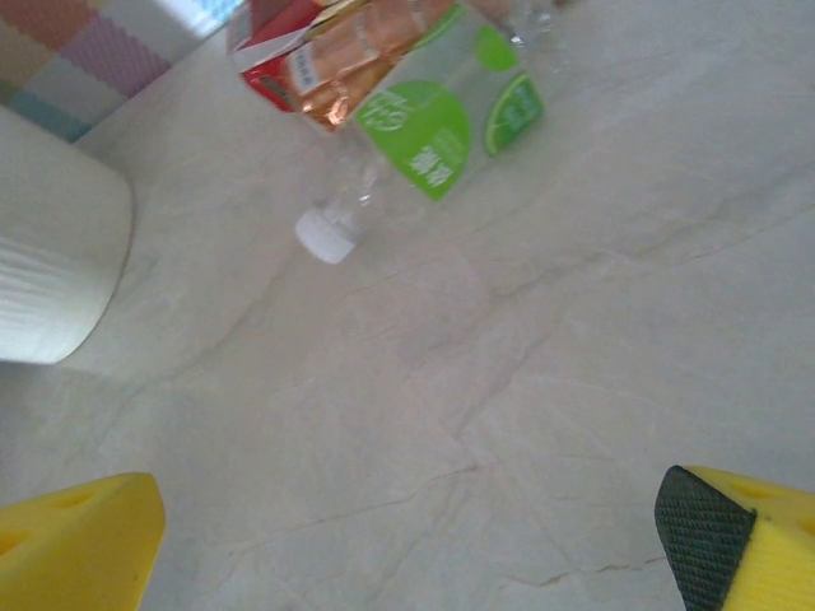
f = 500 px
Horizontal direction the white cap at (327, 237) must be moved in the image to align with the gripper: right.
Vertical direction in the photo, the white cap at (327, 237) to the green-labelled bottle at (433, 145): up.
Direction to move the gripper sideways, toward the green-labelled bottle at (433, 145): right.
